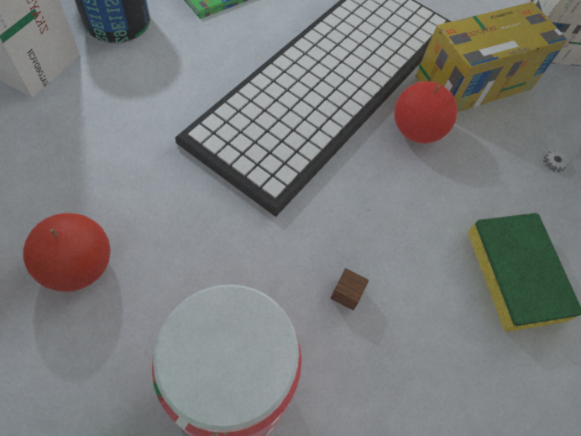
Query: How far would I have to move to get from the sponge located at column 523, row 272 to the box located at column 491, row 54 in a straight line, in cm? Leave out the unit.
Result: 22.5
Query: Can you tell how far the cube located at column 349, row 289 is from the camera, in cm? Leave out the unit.
Result: 42.2
Query: Based on this photo, what's the distance between the jar located at column 227, row 366 and the cube located at column 349, row 289, in cm? Leave out the unit.
Result: 17.4
Query: Between the point at column 575, row 43 and the box located at column 491, row 54, which is nearer the lens?
Result: box located at column 491, row 54
Query: Relative to the camera, is the sponge located at column 523, row 272 nearer than the point at column 280, row 102? True or false?
Result: true
